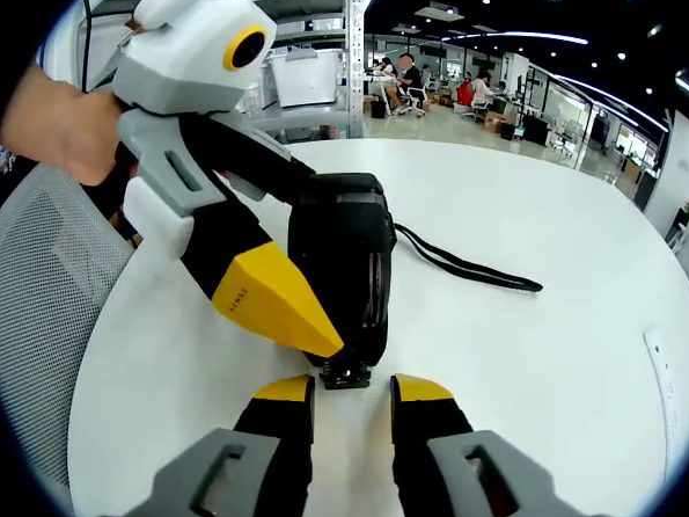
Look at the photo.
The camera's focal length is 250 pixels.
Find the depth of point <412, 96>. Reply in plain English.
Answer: Point <412, 96> has a depth from the camera of 3386 millimeters.
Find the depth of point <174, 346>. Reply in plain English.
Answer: Point <174, 346> has a depth from the camera of 135 millimeters.
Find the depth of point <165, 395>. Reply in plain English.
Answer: Point <165, 395> has a depth from the camera of 108 millimeters.
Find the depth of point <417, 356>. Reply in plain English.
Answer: Point <417, 356> has a depth from the camera of 130 millimeters.
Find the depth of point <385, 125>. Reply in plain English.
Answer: Point <385, 125> has a depth from the camera of 3150 millimeters.
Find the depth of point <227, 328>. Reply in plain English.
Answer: Point <227, 328> has a depth from the camera of 147 millimeters.
